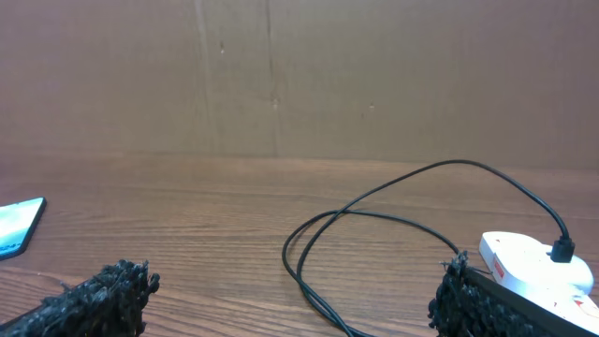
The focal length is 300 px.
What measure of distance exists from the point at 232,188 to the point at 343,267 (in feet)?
0.859

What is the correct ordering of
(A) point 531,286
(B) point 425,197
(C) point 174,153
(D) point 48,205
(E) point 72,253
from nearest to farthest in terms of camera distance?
(A) point 531,286 < (E) point 72,253 < (B) point 425,197 < (D) point 48,205 < (C) point 174,153

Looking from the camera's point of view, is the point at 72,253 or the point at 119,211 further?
the point at 119,211

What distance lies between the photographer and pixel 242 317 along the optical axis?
29.7 centimetres

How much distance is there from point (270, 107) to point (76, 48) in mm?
446

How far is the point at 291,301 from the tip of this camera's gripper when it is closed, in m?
0.241

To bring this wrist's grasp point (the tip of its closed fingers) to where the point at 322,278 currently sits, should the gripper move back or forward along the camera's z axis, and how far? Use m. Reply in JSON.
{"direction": "forward", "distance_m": 0.245}

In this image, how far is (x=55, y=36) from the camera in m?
0.651

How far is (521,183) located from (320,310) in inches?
17.10

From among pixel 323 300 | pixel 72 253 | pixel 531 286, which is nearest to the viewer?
pixel 531 286

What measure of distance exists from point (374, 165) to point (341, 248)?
10.31 inches

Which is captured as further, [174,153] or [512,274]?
[174,153]

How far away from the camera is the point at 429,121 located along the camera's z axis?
22.55 inches

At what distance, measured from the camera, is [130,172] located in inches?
24.47

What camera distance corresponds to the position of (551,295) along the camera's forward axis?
0.251 m

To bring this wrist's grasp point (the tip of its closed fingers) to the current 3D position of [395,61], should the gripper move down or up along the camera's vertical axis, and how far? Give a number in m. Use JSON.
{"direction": "up", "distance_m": 0.224}

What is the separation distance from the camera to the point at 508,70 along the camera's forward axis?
0.515 meters

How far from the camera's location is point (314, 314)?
0.297m

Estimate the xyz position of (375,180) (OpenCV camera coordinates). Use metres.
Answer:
(0.141, 0.024, 0.543)

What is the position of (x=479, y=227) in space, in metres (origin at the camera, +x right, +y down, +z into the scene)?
(0.248, 0.082, 0.410)

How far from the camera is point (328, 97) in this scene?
59.3 cm

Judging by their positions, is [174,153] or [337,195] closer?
[337,195]

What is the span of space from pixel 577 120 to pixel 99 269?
77.4cm

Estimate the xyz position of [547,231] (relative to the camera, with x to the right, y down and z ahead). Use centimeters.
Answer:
(32.9, 8.5, 39.3)

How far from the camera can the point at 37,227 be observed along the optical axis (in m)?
0.455

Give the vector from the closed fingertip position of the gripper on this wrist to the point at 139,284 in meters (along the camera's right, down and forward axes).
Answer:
(-0.047, 0.000, -0.005)

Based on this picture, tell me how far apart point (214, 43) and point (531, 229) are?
60.5cm
